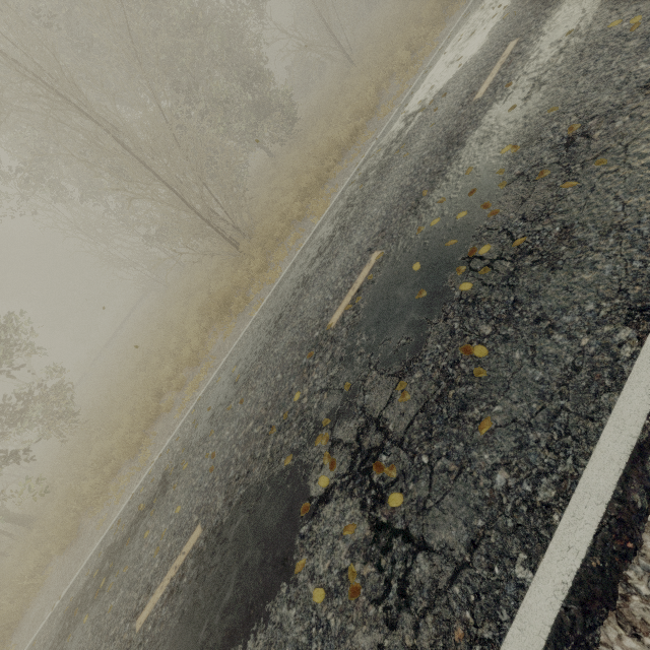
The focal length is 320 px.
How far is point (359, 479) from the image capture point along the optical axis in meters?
3.29

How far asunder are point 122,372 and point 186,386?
928cm

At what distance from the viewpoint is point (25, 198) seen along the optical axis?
14.8 metres

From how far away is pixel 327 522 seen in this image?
328cm

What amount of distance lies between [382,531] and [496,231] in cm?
343

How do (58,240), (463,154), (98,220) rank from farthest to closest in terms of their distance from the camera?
(58,240) → (98,220) → (463,154)

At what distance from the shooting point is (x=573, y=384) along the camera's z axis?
2.48 metres

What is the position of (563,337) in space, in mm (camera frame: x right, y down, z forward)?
(1984, 106, 2707)

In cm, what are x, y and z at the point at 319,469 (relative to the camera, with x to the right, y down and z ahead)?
(-6, 165, 371)

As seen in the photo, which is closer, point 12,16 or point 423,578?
point 423,578

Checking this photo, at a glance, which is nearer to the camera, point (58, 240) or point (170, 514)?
point (170, 514)

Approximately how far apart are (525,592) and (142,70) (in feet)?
46.3

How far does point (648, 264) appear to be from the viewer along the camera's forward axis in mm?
2576

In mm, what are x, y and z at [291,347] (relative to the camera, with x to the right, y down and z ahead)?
(-580, 402, 5715)

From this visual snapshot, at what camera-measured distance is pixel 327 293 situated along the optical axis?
19.4ft

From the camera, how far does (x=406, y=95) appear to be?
9.33 m

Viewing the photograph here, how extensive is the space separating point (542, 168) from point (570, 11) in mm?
3814

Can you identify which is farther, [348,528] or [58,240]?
[58,240]

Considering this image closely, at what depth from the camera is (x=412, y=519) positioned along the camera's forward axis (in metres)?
2.74

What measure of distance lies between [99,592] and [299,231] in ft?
30.9

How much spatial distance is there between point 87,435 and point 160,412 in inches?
333

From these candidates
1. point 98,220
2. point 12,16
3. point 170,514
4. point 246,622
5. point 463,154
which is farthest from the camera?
point 98,220

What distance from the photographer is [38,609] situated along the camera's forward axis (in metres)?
8.20
